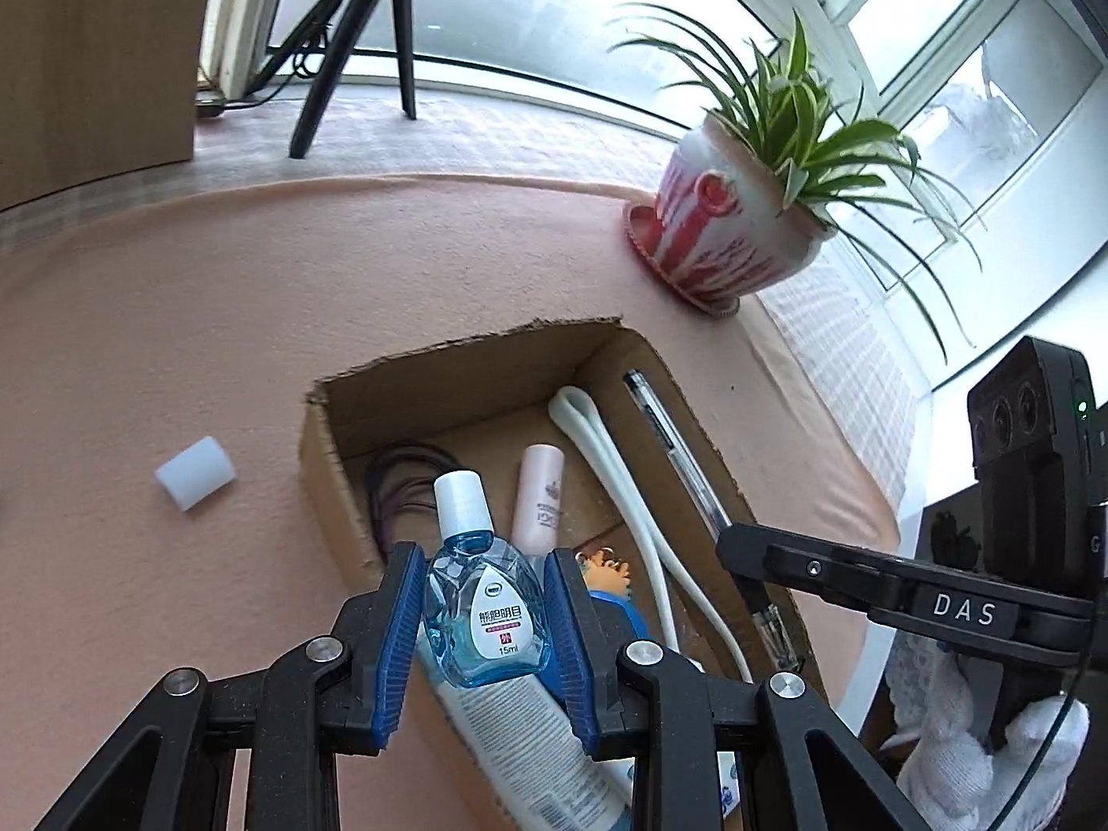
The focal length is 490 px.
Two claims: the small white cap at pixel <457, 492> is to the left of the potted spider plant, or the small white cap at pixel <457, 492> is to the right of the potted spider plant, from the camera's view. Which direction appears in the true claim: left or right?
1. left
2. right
1.
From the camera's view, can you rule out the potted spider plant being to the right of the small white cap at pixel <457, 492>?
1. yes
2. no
2.
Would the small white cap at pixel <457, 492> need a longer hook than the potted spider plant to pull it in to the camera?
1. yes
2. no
2.
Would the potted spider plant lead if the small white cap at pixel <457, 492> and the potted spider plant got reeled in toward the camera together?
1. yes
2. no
2.
